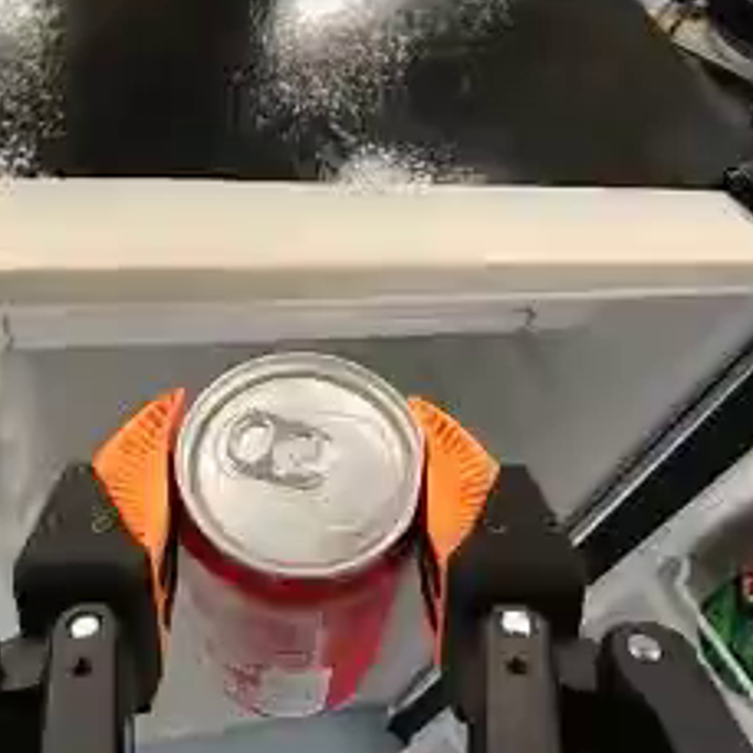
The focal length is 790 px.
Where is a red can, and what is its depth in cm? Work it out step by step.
Pixel: (300, 448)
Opposite edges: (185, 534), (406, 534)
Size in pixels = 406 - 185 = 221 px
Actual size ≈ 4.2 cm
Depth = focal length · actual size / size in pixels = 790 · 4.2 / 221 = 15.0 cm
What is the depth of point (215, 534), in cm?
15.0
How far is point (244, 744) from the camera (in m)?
0.903
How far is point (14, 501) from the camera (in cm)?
49.0
